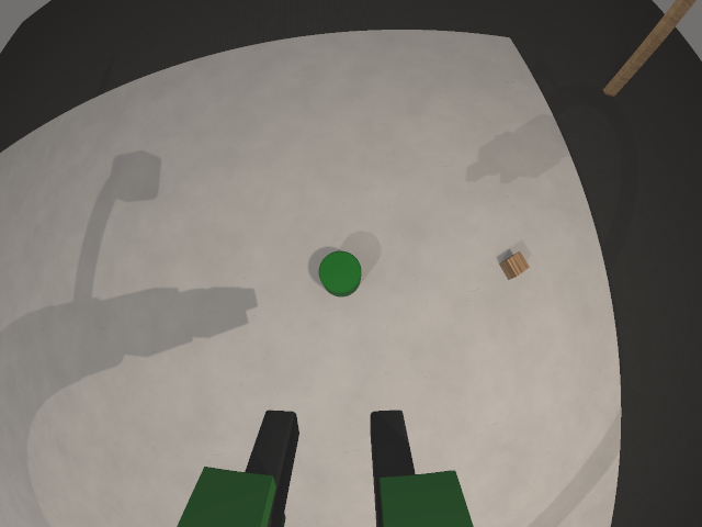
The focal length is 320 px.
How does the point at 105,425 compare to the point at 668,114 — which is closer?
the point at 105,425

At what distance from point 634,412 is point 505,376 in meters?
1.208

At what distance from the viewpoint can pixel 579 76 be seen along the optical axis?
4.081ft

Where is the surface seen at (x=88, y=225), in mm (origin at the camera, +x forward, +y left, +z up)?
(413, 446, 64)

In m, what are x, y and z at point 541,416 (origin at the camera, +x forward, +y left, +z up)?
(0.345, -0.257, -0.206)

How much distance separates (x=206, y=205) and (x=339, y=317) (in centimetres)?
24.2

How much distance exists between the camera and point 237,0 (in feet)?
4.547

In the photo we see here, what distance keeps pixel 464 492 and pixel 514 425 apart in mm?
111

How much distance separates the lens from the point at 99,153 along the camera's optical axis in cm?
44.7

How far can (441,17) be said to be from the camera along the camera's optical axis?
1.316 metres

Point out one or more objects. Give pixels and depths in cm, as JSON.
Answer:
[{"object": "block", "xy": [514, 266], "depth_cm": 36.7}, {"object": "cylinder", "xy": [340, 273], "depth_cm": 35.2}]

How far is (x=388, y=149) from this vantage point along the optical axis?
431 mm

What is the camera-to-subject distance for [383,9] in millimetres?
1325

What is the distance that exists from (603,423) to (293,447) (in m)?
0.495

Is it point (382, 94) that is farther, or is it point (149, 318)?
point (382, 94)

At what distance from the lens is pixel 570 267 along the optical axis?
0.391 m

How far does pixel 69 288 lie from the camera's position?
0.389 metres

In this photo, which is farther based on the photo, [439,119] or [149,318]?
[439,119]
